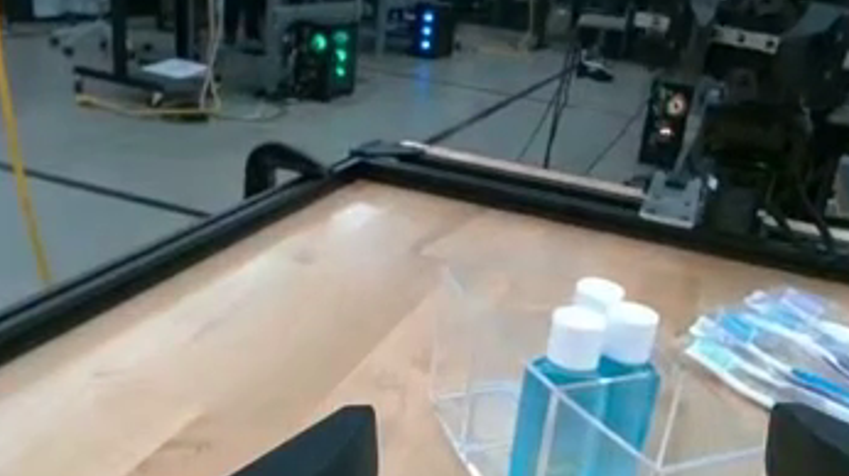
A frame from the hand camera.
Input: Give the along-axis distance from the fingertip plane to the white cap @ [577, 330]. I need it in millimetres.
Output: 204
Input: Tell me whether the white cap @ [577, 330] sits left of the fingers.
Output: no
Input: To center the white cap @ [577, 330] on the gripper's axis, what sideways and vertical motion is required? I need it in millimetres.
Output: 23 to the right, 70 down
